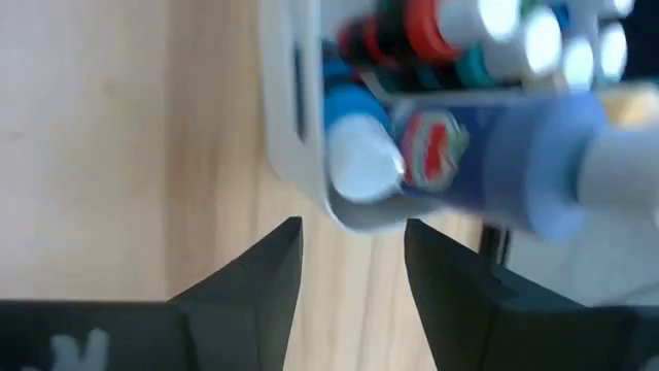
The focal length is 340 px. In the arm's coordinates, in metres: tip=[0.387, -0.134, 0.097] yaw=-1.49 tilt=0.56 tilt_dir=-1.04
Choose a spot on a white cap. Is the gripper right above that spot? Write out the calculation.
White cap: at (365, 159)
Going straight down, the gripper lands at: (255, 198)
Offset right in the picture: about 0.010 m
Offset up in the picture: about 0.027 m
Picture right, in the arm's axes = (cos(yaw), sin(yaw)) = (cos(-1.49), sin(-1.49)) = (0.081, -0.997)
Picture up, in the arm's axes = (-sin(yaw), cos(yaw)) = (0.997, 0.081)
Move = offset right * picture right + offset up * picture up = 0.010 * (0.081, -0.997) + 0.027 * (0.997, 0.081) = (0.028, -0.008) m
Target = tip + move = (0.387, -0.134) + (0.028, -0.008) = (0.415, -0.142) m
Distance to move = sqrt(0.028^2 + (-0.008)^2) = 0.029 m
Lined up (within 0.02 m)? 0.029 >= 0.02, so no
